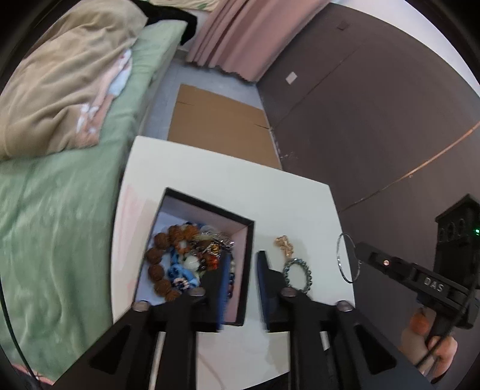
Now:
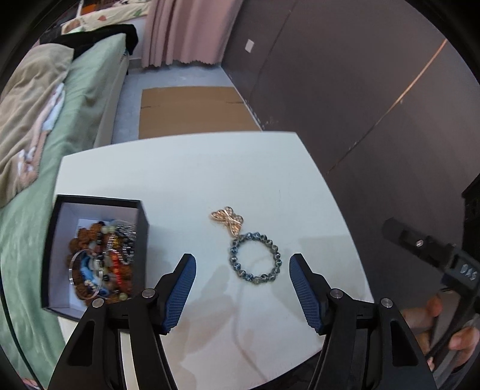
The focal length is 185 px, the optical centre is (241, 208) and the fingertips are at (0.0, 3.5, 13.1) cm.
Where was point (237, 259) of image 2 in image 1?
[286, 276]
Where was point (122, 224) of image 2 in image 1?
[211, 230]
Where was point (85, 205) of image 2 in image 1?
[186, 204]
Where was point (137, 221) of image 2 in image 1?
[246, 236]
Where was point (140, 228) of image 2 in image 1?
[248, 243]
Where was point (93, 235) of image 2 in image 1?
[189, 236]
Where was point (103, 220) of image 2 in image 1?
[191, 221]
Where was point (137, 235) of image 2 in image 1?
[243, 247]
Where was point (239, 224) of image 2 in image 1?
[291, 250]
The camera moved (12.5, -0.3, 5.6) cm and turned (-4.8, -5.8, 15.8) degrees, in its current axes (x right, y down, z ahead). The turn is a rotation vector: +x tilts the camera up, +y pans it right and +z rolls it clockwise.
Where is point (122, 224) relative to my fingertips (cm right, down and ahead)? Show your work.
Same point in image 1: (211, 230)
Lens distortion: too large to triangulate
Depth ≈ 17.5 cm
Right of the camera ≈ -13.3 cm
Down from the camera ≈ 1.8 cm
Offset = (right, down, depth) - fingertips = (-13.3, 1.8, 17.5) - (0.0, 3.5, 13.1) = (-13.3, -1.7, 4.4) cm
Would the fingertips close on that exact spot? no
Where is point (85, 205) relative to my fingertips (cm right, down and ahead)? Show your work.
Same point in image 1: (186, 204)
Lens distortion: too large to triangulate
Depth ≈ 13.6 cm
Right of the camera ≈ -15.7 cm
Down from the camera ≈ -0.4 cm
Offset = (right, down, depth) - fingertips = (-15.7, -0.4, 13.6) - (0.0, 3.5, 13.1) = (-15.7, -3.9, 0.5) cm
Would the fingertips close on that exact spot? no
